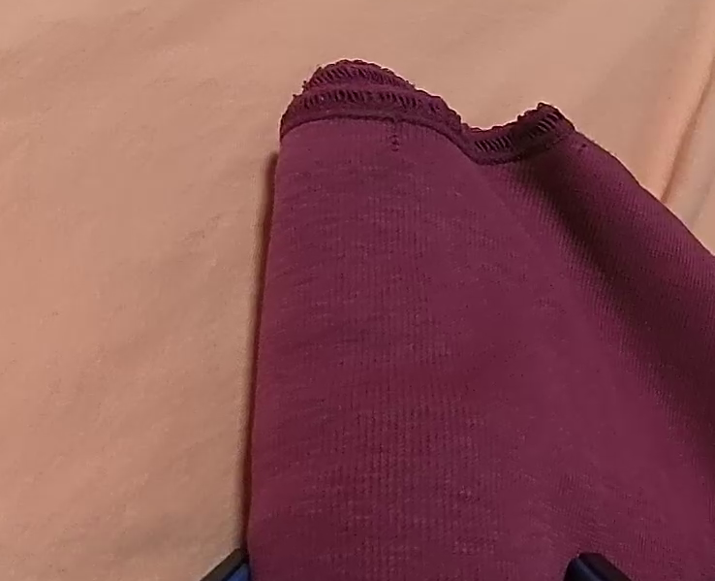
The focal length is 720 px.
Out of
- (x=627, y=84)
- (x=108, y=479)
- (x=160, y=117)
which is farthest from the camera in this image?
(x=627, y=84)

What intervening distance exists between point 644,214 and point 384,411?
10.8 cm

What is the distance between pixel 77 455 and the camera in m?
0.129

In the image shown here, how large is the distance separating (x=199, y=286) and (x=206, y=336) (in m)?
0.011

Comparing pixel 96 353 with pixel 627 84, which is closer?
pixel 96 353

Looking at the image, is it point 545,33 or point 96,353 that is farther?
point 545,33

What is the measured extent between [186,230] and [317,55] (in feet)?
0.238

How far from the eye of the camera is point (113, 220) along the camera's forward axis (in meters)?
0.151

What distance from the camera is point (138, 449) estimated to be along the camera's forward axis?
0.136 metres

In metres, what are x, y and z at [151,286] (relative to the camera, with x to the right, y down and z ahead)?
(-0.044, -0.002, 0.150)

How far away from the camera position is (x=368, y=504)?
0.392 ft

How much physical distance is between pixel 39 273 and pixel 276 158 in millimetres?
67

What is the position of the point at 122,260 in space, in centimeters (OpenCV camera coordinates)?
(-5.0, -0.7, 14.8)

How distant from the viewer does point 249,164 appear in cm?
17.4

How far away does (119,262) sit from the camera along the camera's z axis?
0.485 ft

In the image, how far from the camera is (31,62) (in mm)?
152

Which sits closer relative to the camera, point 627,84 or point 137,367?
point 137,367

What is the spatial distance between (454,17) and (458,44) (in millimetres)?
12

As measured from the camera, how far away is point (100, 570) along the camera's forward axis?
12.3 centimetres

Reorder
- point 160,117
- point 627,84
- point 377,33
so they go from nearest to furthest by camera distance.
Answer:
point 160,117 < point 377,33 < point 627,84

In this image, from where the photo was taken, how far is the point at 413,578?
0.112 meters

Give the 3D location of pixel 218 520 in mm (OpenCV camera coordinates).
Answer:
(-29, 47, 140)

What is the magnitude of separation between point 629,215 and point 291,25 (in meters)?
0.110
